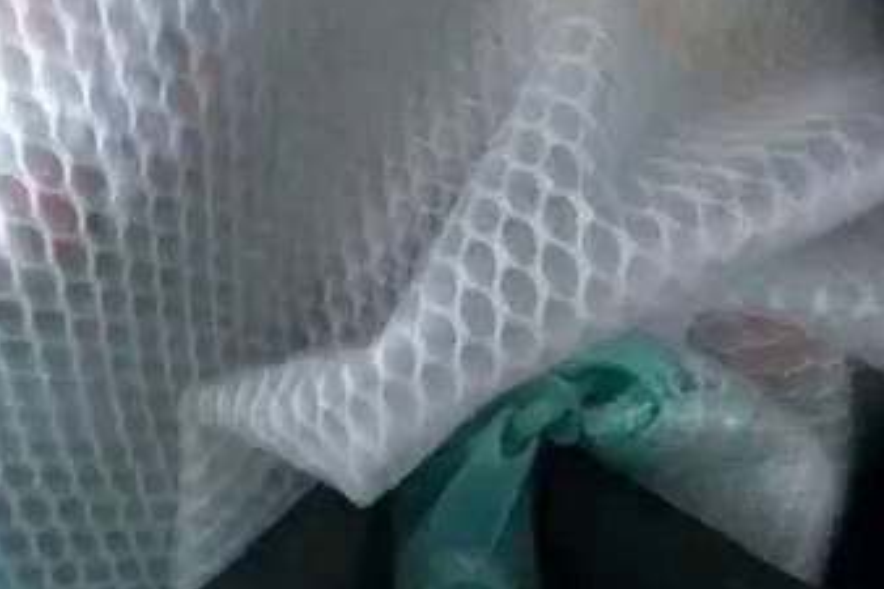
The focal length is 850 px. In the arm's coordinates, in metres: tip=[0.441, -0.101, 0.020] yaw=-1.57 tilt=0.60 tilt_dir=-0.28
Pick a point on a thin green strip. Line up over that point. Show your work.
Thin green strip: pixel (464, 556)
Where the gripper would land: (471, 487)
Gap right in the picture ≈ -0.005 m
Gap up in the picture ≈ -0.009 m
Picture right, in the arm's axes = (cos(yaw), sin(yaw)) = (cos(-1.57), sin(-1.57)) = (0.001, -1.000)
Picture up, in the arm's axes = (-sin(yaw), cos(yaw)) = (1.000, 0.001)
Move = gap right * picture right + gap up * picture up = -0.005 * (0.001, -1.000) + (-0.009) * (1.000, 0.001) = (-0.009, 0.005) m
Target = tip + move = (0.441, -0.101) + (-0.009, 0.005) = (0.432, -0.096) m
Length of the move = sqrt((-0.009)^2 + 0.005^2) = 0.010 m
Lined up to begin with (within 0.02 m)? 0.010 < 0.02, so yes
